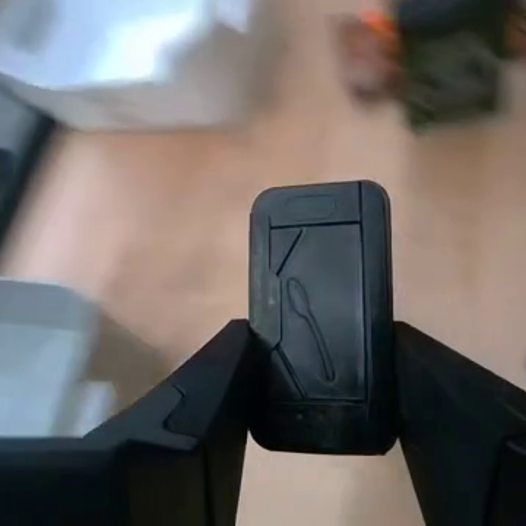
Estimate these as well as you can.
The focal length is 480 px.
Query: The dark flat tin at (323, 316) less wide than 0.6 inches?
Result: No.
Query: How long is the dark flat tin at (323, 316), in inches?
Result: 2.2 inches.
